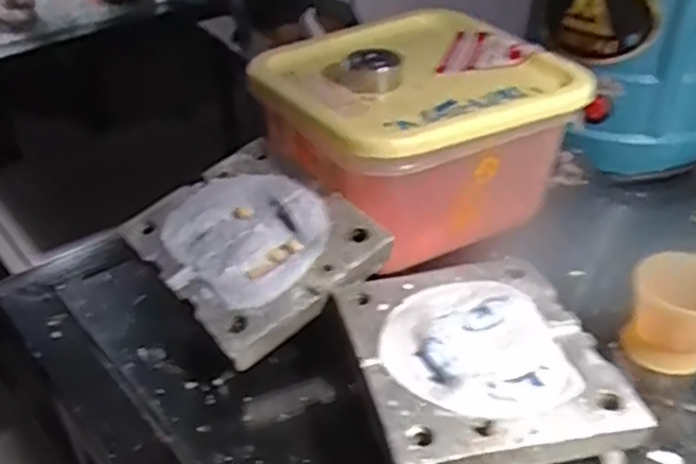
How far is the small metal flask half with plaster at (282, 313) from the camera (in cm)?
40.7
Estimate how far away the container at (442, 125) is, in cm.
46.2
